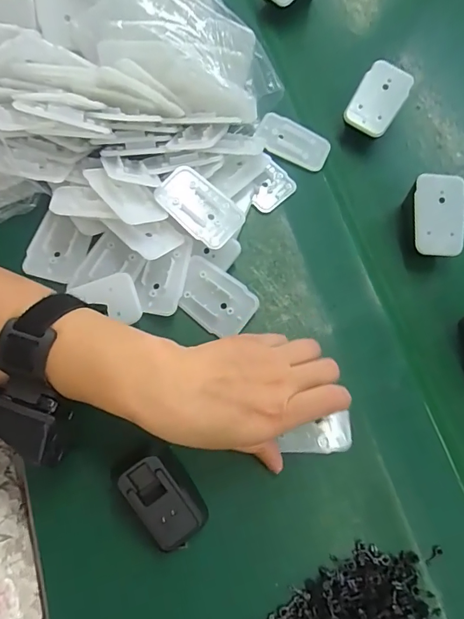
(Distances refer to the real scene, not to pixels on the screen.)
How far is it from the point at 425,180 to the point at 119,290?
0.267 m

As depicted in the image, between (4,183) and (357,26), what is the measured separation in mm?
410

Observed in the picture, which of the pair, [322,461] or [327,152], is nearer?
[322,461]

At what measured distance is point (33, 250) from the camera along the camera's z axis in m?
0.343

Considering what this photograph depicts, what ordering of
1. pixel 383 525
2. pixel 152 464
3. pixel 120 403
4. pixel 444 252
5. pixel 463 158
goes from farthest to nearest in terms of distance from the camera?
1. pixel 463 158
2. pixel 444 252
3. pixel 383 525
4. pixel 152 464
5. pixel 120 403

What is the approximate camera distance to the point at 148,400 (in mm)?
239

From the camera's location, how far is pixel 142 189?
1.093 ft

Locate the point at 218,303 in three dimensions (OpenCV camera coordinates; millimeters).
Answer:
(-11, -5, 338)

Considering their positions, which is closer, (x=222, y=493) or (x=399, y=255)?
(x=222, y=493)

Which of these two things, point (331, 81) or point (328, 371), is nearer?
point (328, 371)

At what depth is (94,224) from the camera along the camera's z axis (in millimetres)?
345

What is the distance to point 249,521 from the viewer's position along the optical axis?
0.990ft

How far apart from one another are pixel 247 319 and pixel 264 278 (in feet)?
0.133

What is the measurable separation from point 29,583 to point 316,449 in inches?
8.71

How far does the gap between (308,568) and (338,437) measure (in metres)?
0.090

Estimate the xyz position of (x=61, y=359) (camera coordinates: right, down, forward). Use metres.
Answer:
(-0.100, 0.029, 0.248)

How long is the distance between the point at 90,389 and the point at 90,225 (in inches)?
6.10

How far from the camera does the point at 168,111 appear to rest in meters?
0.343

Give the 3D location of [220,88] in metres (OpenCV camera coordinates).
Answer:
(-0.009, -0.171, 0.328)

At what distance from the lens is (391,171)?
0.399 meters

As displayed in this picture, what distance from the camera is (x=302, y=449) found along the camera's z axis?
0.312m

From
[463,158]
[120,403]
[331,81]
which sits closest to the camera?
[120,403]

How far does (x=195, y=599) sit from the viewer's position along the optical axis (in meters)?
0.289
